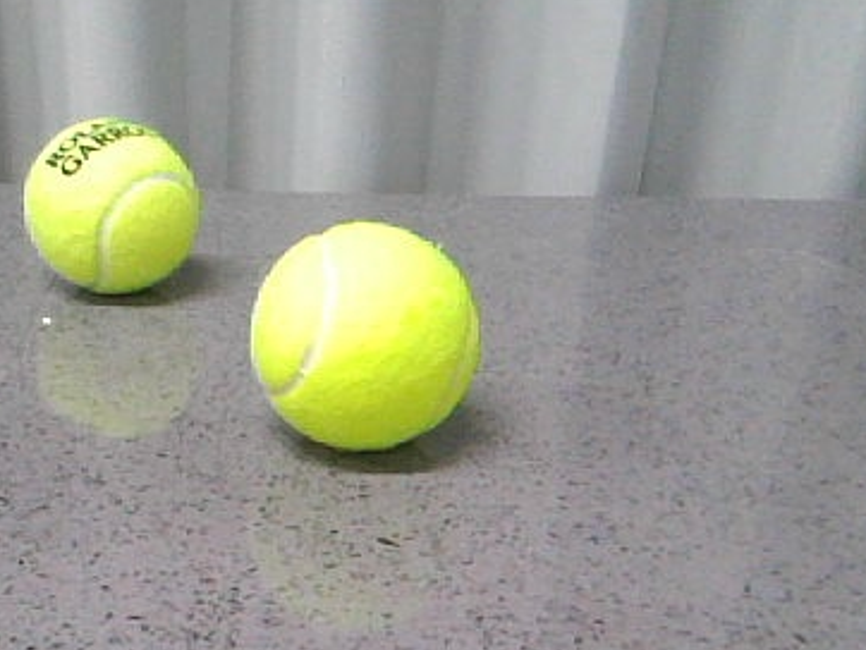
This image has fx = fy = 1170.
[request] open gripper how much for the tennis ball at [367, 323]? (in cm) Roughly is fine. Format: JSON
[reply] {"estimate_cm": 6}
